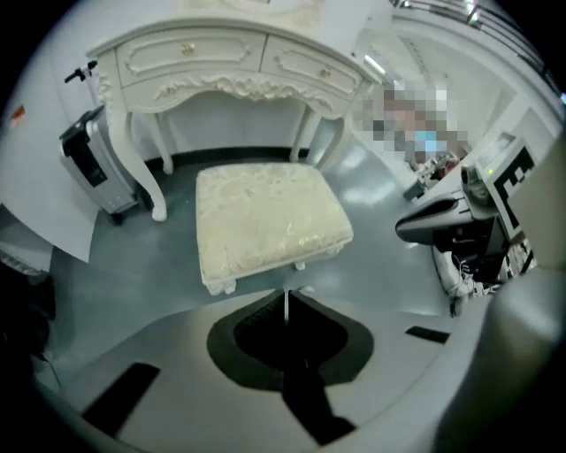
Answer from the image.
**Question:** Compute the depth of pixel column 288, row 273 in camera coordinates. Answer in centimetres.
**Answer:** 62.2 centimetres

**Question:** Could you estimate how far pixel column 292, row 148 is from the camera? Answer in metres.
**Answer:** 1.024 metres

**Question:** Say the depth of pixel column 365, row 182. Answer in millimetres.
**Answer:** 1222 millimetres

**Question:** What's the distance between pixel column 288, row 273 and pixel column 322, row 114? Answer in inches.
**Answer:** 28.0 inches

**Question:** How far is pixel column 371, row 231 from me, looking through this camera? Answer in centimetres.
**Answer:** 88.8 centimetres

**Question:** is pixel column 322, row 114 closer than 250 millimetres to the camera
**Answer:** No

